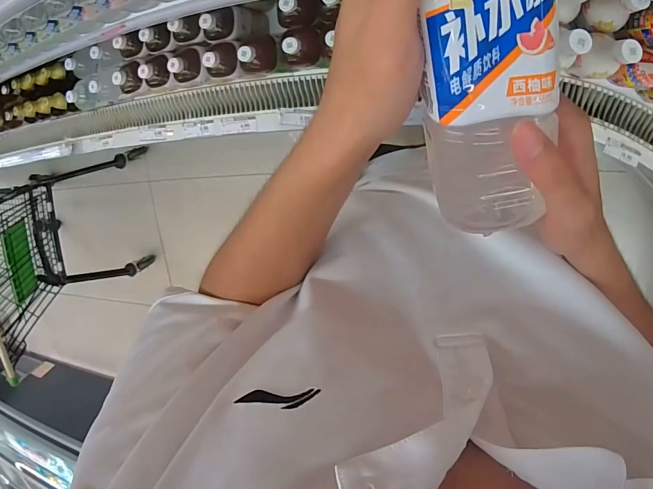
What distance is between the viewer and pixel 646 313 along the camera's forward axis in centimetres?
27.7

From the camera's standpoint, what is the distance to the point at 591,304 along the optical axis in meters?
0.232

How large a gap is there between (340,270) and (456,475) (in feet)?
0.524

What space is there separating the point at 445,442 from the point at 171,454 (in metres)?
0.129

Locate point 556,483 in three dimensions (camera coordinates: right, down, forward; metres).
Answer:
(0.094, 0.104, 0.141)

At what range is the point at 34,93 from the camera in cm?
93.8

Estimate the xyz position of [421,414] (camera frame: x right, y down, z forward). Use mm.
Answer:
(45, 83, 192)

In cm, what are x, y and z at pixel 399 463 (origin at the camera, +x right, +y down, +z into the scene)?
(2.6, 8.5, 14.8)

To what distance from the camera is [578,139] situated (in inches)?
7.52

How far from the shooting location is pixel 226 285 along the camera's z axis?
1.033 ft

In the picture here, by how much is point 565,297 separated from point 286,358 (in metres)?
0.177

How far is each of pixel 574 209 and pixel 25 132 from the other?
1.488 meters

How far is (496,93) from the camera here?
0.158 meters

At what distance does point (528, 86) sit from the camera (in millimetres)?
155

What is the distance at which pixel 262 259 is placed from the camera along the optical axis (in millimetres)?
284

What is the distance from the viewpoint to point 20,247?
45.49 inches
